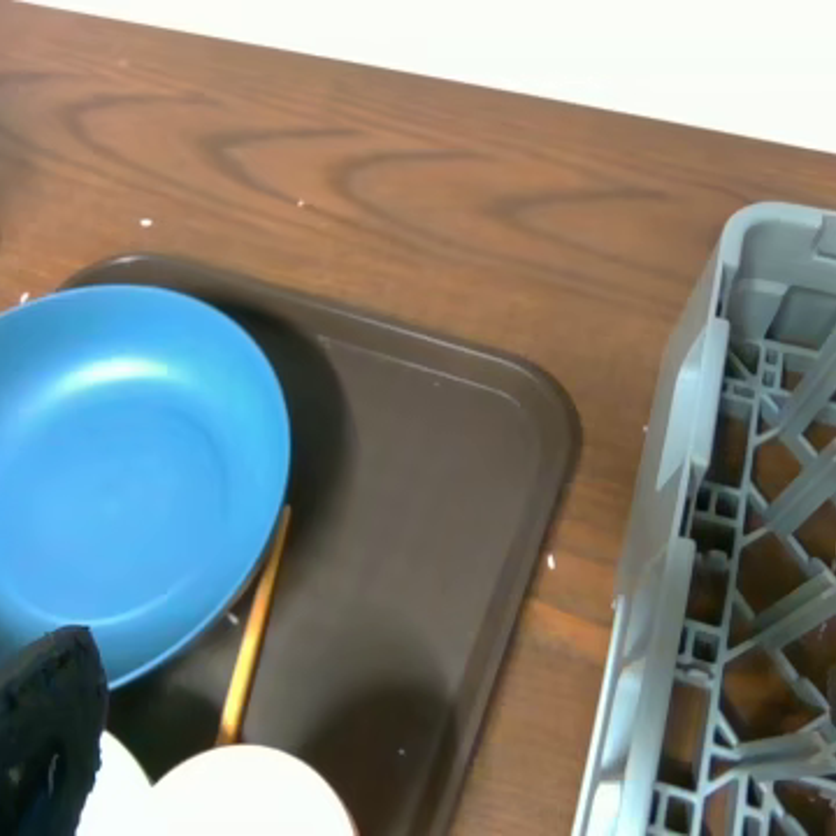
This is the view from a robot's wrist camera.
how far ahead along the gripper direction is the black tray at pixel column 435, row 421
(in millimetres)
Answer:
282
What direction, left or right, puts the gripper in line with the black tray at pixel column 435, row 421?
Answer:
left
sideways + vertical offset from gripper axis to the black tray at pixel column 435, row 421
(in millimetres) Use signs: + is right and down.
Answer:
(-13, 94)
